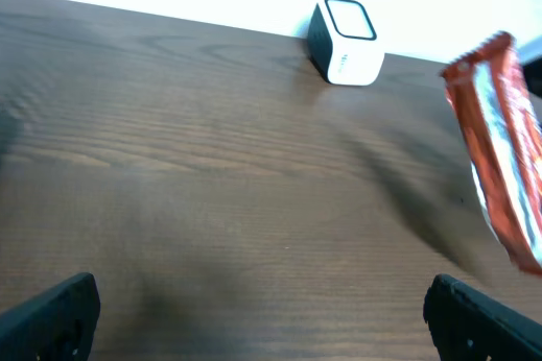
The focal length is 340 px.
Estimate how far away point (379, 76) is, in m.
0.561
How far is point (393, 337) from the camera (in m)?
0.245
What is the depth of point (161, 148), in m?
0.332
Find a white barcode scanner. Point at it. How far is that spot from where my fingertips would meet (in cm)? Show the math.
Where the fingertips would meet: pixel (257, 294), depth ≈ 9.5 cm
White barcode scanner: pixel (347, 52), depth ≈ 46.7 cm
Forward = object depth - fingertip depth = 46.7 - 9.5 = 37.2 cm
Right of the fingertips ≈ 12.1 cm
Down from the fingertips ≈ -20.2 cm
Distance = sqrt(forward^2 + right^2 + down^2) = sqrt(37.2^2 + 12.1^2 + (-20.2)^2) = 44.0 cm
